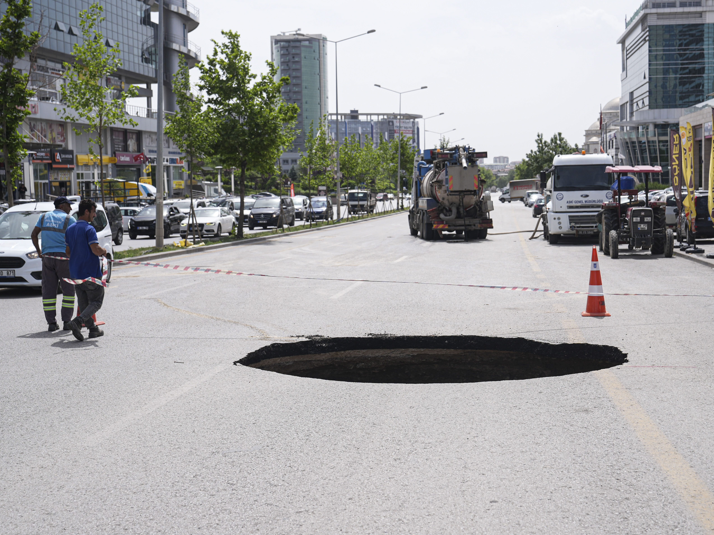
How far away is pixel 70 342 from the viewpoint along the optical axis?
906 cm

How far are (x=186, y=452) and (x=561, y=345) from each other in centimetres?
492

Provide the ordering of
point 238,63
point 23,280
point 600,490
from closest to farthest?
point 600,490 < point 23,280 < point 238,63

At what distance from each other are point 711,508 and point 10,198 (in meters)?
19.3

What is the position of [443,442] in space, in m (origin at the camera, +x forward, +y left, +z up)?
(4.93, -0.55, -1.12)

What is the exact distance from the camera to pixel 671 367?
23.4 ft

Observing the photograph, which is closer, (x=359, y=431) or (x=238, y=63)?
(x=359, y=431)

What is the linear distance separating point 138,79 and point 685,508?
8071 cm

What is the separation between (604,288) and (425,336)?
5964 mm

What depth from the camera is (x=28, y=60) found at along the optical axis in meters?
53.2

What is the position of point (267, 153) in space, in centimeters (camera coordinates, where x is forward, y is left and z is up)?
(3282, 377, 484)

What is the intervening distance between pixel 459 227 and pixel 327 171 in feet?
101

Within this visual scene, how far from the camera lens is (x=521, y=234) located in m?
32.3

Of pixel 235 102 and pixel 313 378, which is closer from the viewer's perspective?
pixel 313 378

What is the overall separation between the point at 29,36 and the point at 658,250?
57.9 ft

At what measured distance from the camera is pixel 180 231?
3429 centimetres

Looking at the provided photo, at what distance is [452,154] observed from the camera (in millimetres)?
29427

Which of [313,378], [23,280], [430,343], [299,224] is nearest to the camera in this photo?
[313,378]

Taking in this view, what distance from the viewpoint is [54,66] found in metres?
62.7

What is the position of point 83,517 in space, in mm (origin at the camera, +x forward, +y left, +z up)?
(3847, 1349, -1235)

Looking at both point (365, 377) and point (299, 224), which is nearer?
point (365, 377)

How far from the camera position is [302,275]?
16732 mm

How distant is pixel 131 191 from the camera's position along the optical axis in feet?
175
